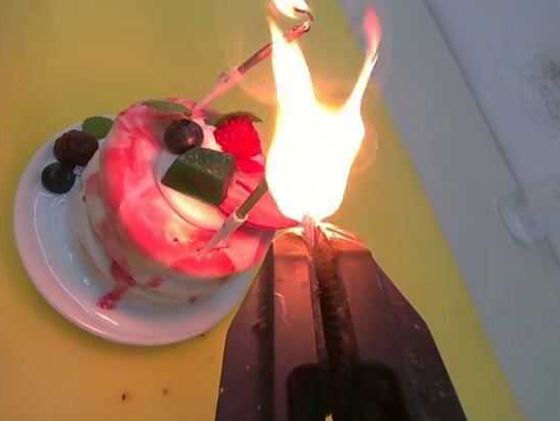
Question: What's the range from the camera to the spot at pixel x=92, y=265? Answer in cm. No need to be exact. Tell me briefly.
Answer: About 17 centimetres from the camera.

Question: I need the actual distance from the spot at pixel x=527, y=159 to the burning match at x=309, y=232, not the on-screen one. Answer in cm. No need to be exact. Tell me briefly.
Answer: Around 62 centimetres, point to point.

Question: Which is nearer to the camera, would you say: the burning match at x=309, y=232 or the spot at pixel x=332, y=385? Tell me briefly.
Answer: The spot at pixel x=332, y=385 is nearer the lens.

